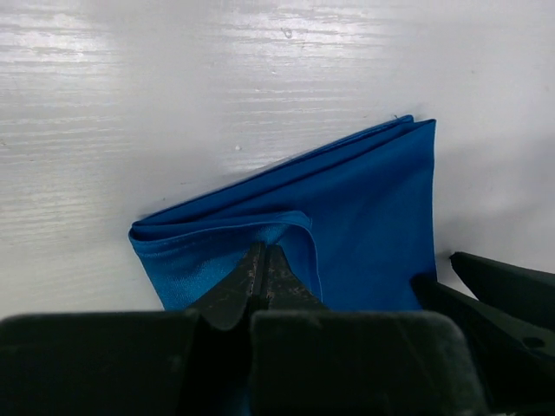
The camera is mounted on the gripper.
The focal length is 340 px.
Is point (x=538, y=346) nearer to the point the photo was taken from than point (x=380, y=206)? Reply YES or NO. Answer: YES
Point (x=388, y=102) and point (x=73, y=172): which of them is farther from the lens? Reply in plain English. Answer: It's point (x=388, y=102).
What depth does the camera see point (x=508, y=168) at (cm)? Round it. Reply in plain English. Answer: The camera is 23 centimetres from point (x=508, y=168).
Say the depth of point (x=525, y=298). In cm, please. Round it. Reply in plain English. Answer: Somewhere near 20 centimetres.
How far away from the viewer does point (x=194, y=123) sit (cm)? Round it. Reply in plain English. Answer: It's 15 centimetres away.
